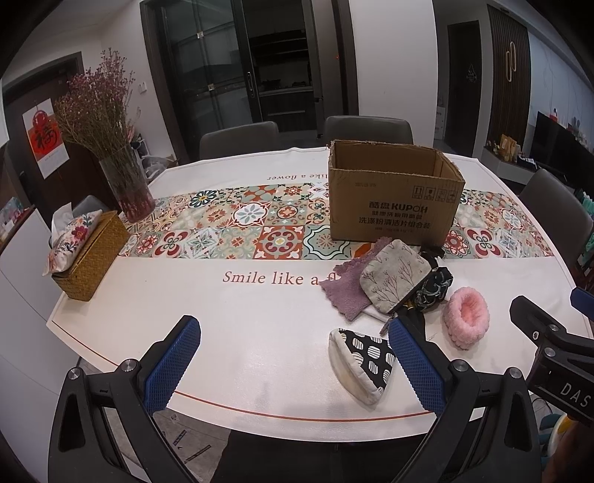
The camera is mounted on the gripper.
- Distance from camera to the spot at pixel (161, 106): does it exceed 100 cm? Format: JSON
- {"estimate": true}
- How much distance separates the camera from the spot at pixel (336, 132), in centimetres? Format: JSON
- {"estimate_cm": 81.8}
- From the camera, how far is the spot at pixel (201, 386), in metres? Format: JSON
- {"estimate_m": 0.264}
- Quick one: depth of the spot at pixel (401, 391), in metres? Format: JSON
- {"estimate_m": 0.230}
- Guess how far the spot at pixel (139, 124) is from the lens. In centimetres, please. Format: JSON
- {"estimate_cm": 150.1}
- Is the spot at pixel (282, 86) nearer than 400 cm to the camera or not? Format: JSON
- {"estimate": true}
